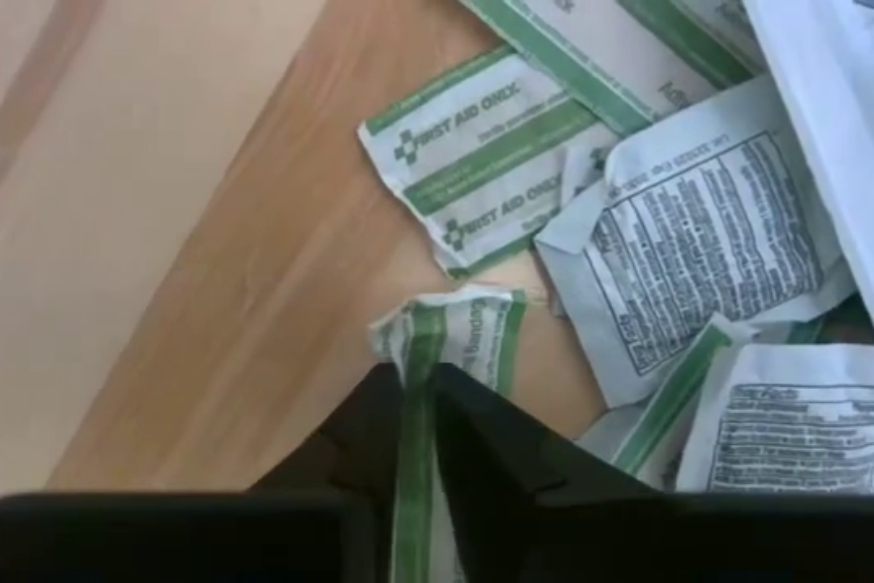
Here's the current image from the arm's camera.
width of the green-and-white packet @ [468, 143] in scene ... 3.0 centimetres
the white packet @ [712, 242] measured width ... 4.1 centimetres
